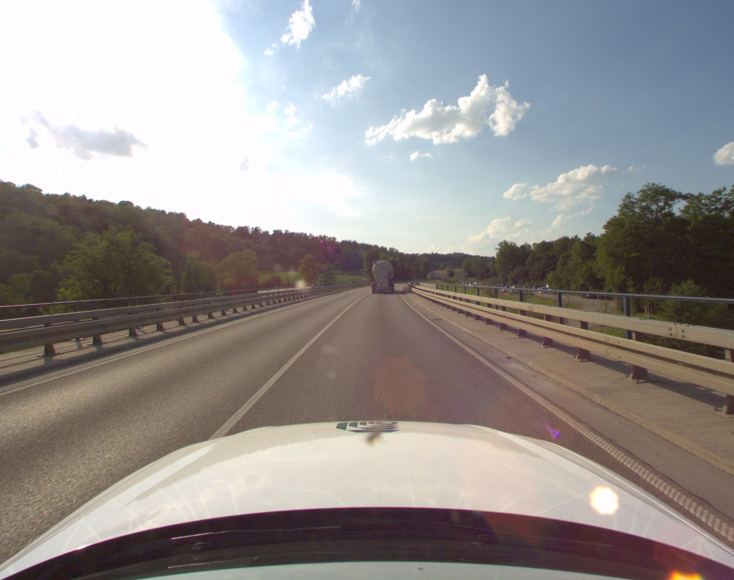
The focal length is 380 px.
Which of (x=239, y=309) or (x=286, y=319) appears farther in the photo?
(x=239, y=309)

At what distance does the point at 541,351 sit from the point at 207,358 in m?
6.64

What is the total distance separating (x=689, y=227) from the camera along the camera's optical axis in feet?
191

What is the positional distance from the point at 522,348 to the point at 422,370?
2.62m

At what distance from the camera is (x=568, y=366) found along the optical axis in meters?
6.19

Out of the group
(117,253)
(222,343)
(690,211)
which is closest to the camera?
(222,343)

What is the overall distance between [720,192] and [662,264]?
2447 centimetres

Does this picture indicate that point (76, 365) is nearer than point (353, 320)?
Yes

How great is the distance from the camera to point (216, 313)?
17553 millimetres

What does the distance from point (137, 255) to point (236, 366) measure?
124 feet

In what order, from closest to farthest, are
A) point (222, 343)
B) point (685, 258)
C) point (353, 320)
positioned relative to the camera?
point (222, 343) → point (353, 320) → point (685, 258)

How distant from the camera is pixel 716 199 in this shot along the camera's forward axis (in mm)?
68145

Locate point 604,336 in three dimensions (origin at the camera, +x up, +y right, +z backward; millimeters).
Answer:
(-643, 3318, -5373)

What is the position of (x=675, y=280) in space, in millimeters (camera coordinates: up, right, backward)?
(1391, 44646, -55670)

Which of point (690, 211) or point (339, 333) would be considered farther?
point (690, 211)

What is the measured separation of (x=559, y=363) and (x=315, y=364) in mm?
4188

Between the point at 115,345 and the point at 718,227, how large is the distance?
77448 mm

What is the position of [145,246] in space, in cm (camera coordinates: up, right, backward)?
(478, -2488, -4176)

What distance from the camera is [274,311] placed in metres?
20.1

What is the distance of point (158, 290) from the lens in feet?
113

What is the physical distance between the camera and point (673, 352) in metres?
4.14

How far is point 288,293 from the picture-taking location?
26994mm

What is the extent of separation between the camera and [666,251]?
5734 centimetres
